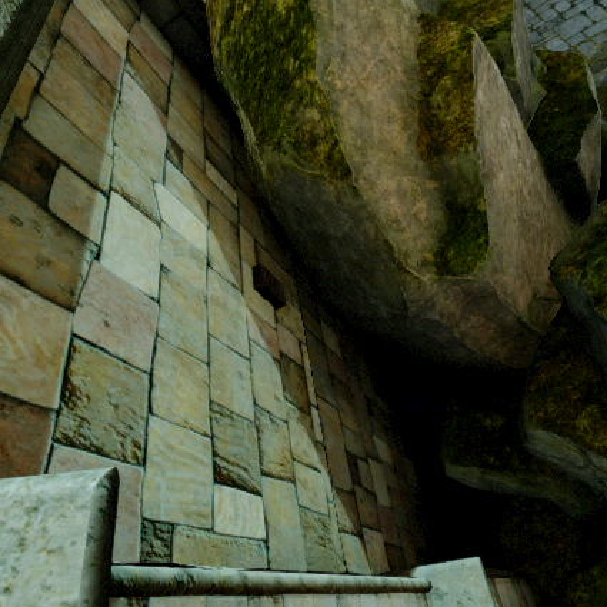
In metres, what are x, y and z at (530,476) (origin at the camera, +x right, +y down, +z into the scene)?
(2.92, 2.22, 5.68)

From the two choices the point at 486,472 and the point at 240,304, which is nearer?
the point at 240,304

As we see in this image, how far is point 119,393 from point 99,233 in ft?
3.94

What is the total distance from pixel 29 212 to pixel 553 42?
1917 centimetres

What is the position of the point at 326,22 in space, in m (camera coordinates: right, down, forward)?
(0.22, -2.56, 4.25)

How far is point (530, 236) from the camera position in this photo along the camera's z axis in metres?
5.36

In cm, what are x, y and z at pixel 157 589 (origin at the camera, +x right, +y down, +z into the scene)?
(-50, 98, 156)

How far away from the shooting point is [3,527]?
3.43 feet

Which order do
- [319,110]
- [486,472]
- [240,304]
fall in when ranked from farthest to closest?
[486,472]
[240,304]
[319,110]

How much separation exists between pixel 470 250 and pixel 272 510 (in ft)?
10.2

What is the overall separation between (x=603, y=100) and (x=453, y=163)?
39.3 feet

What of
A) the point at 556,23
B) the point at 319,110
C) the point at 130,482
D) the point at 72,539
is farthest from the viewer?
the point at 556,23

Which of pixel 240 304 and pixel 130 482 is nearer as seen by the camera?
pixel 130 482

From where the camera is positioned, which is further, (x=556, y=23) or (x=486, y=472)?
(x=556, y=23)

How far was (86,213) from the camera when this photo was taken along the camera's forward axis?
3.30 m

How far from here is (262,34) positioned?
4.66 metres

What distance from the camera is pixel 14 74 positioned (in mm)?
3083

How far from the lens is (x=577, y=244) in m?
4.58

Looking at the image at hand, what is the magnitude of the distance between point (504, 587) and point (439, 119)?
514 centimetres

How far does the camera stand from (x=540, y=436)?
5042 millimetres

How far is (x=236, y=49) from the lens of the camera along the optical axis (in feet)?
16.3

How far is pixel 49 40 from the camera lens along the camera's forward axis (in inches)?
150

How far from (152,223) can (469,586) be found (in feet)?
14.1
